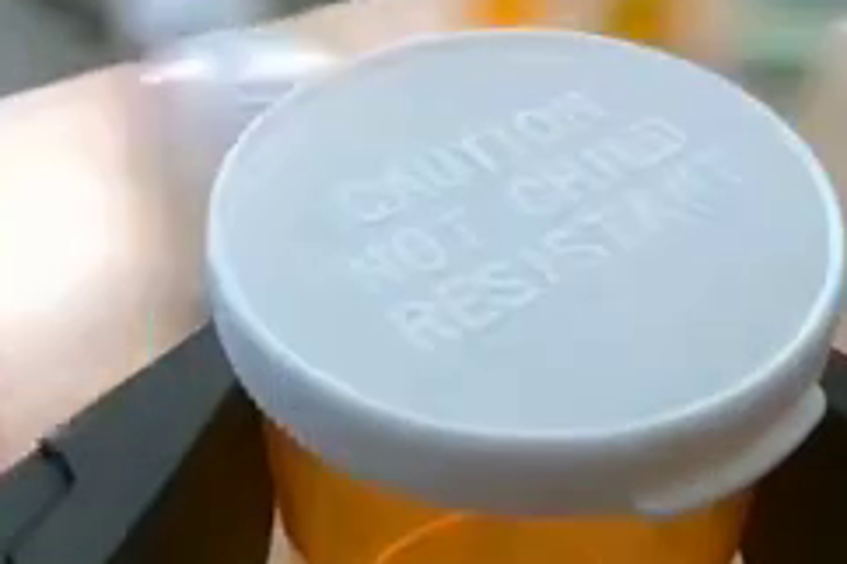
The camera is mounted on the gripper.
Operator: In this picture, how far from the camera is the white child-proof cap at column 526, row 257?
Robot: 7.7 centimeters
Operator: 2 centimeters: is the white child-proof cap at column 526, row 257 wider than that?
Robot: yes
